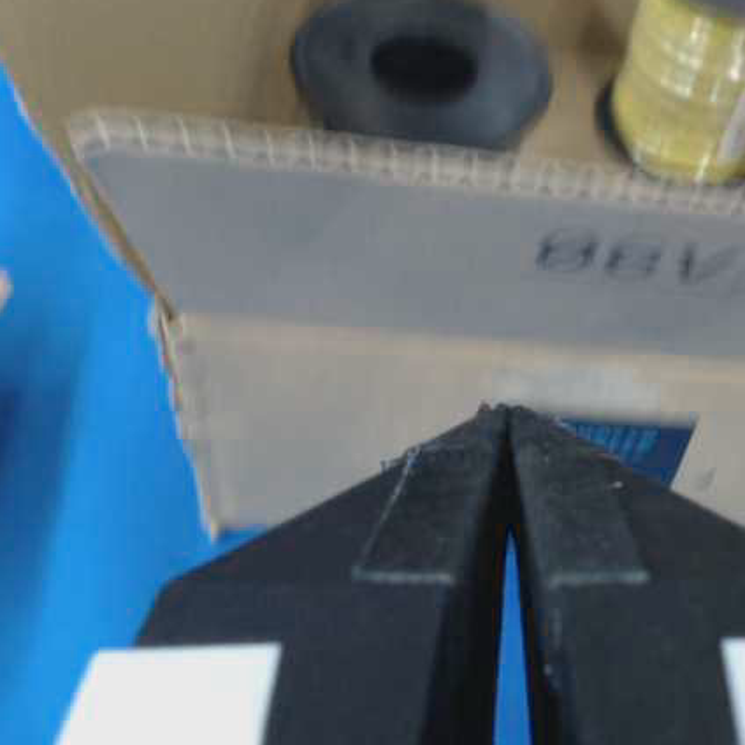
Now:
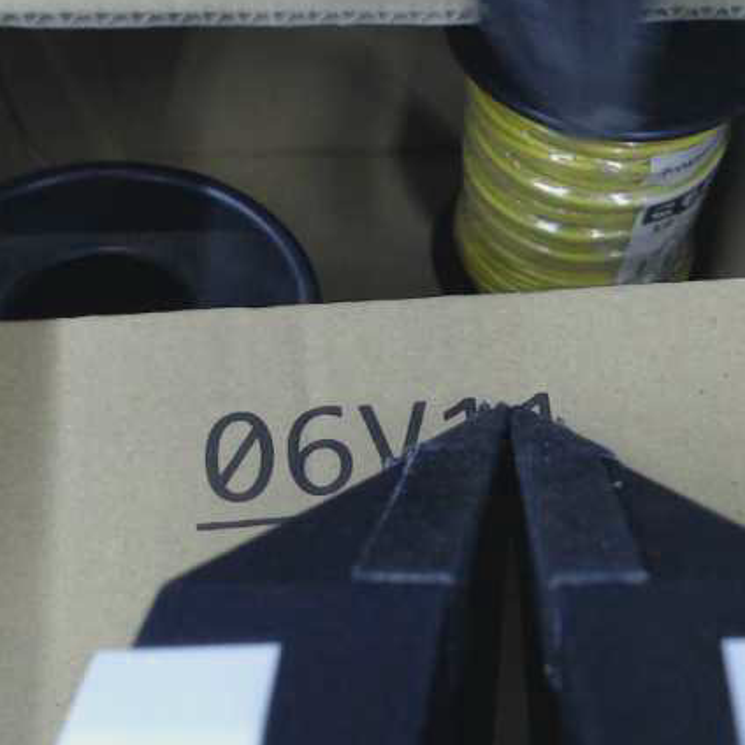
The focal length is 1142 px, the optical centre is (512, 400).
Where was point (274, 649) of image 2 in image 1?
on the gripper
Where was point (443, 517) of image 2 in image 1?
on the gripper
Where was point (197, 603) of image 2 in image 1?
on the gripper
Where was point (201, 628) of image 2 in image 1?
on the gripper
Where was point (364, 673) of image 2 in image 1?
on the gripper
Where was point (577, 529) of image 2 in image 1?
on the gripper
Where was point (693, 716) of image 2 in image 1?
on the gripper
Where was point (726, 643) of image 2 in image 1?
on the gripper
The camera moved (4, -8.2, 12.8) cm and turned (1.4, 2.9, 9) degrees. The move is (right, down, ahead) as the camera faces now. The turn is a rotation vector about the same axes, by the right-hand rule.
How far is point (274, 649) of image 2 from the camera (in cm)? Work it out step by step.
Match in image 1: it moves with the camera, so can't triangulate
Depth by eye ~ 8.4 cm
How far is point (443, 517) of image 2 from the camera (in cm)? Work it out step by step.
Match in image 1: it moves with the camera, so can't triangulate
Depth by eye ~ 11.0 cm
